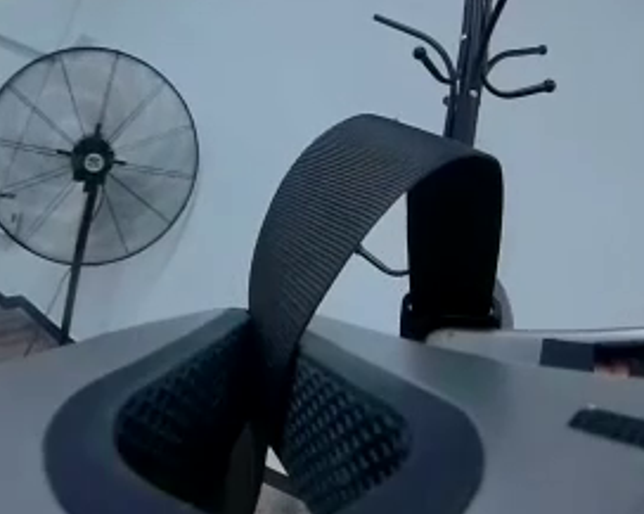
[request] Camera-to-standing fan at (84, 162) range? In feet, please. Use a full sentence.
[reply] Relative to the camera, the standing fan at (84, 162) sits at a depth of 3.6 ft.
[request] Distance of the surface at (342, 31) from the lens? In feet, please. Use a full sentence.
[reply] Measured from the camera, the surface at (342, 31) is 3.8 ft away.
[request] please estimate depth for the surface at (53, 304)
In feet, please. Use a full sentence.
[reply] The depth of the surface at (53, 304) is 5.9 ft.
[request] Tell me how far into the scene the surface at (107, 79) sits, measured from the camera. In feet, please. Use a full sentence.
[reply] The estimated depth of the surface at (107, 79) from the camera is 3.3 ft.
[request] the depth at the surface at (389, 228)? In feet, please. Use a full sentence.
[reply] Looking through the camera, the surface at (389, 228) is about 4.0 ft away.
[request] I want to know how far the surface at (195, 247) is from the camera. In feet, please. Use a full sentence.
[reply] The surface at (195, 247) appears at a camera distance of 4.7 ft.
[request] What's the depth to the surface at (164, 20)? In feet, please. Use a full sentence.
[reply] The surface at (164, 20) is at a depth of 4.4 ft.
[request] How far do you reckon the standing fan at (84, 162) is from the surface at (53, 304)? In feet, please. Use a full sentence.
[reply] The straight-line distance between the standing fan at (84, 162) and the surface at (53, 304) is 3.9 ft.
